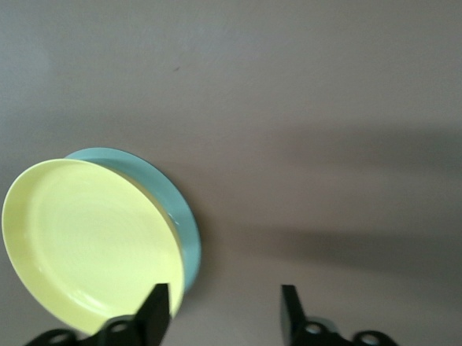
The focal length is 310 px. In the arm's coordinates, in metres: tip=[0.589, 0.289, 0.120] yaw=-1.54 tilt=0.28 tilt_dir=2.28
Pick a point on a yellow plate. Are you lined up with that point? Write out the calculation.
Yellow plate: pixel (90, 245)
Going straight down, the gripper lands at: (262, 220)
Offset right in the picture ≈ -0.168 m
Offset up in the picture ≈ -0.032 m
Picture right, in the arm's axes = (cos(yaw), sin(yaw)) = (cos(-1.54), sin(-1.54)) = (0.031, -1.000)
Picture up, in the arm's axes = (-sin(yaw), cos(yaw)) = (1.000, 0.031)
Move = offset right * picture right + offset up * picture up = -0.168 * (0.031, -1.000) + (-0.032) * (1.000, 0.031) = (-0.037, 0.167) m
Target = tip + move = (0.589, 0.289) + (-0.037, 0.167) = (0.552, 0.456) m
Distance to move = sqrt((-0.037)^2 + 0.167^2) = 0.171 m
Lined up (within 0.02 m)? 0.171 >= 0.02, so no
